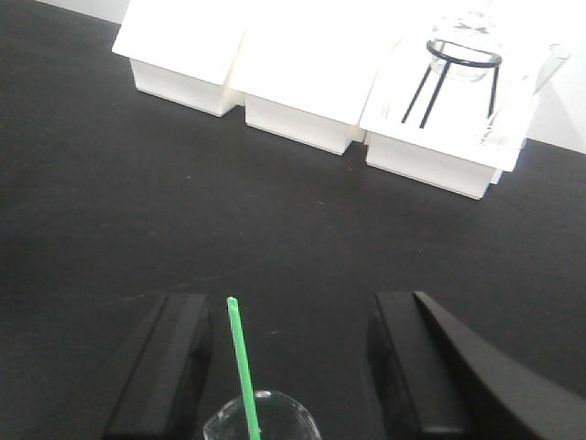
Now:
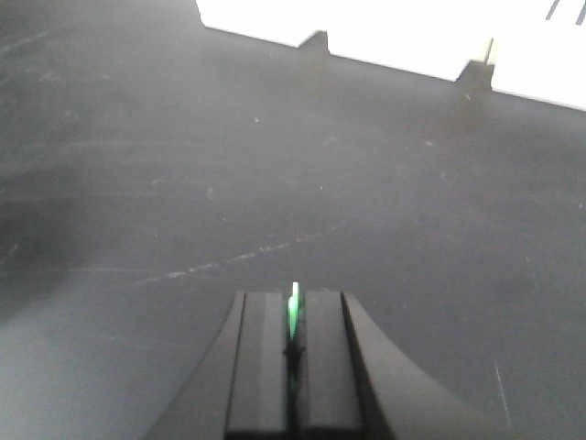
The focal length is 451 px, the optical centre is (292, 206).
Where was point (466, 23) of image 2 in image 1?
[348, 117]
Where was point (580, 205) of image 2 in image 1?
[419, 251]
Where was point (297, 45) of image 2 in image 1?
[219, 114]
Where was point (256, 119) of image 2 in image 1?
[188, 176]
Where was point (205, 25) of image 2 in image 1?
[138, 89]
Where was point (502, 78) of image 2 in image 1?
[373, 156]
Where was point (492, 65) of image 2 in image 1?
[367, 145]
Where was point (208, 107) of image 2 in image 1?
[146, 164]
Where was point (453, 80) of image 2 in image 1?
[340, 154]
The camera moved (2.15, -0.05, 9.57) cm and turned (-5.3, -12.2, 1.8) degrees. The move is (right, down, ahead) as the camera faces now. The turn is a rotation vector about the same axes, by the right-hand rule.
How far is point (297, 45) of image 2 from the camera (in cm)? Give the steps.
In image 1: (219, 114)
Lens distortion: small
Without the rotation = (219, 114) rotated by (5.3, 12.2, -1.8) degrees = (312, 72)
Disparity in y = 72 - 45 = 27 px
Pixels from centre = 72 - 206 = -134 px
Depth = (focal length * move down - pixels from centre * move ahead) / disparity = (451 * (-0.05) - (-134) * 9.57) / 27 = (-22.55 - (-1282.38)) / 27 = 1259.83 / 27 = 46.7 cm
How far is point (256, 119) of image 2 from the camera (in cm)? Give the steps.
In image 1: (188, 176)
Lens distortion: small
Without the rotation = (188, 176) rotated by (5.3, 12.2, -1.8) degrees = (284, 137)
Disparity in x = 284 - 256 = 28 px
Pixels from centre = 284 - 292 = -8 px
Depth = (focal length * move right - pixels from centre * move ahead) / disparity = (451 * 2.15 - (-8) * 9.57) / 28 = (969.65 - (-76.56)) / 28 = 1046.21 / 28 = 37.4 cm
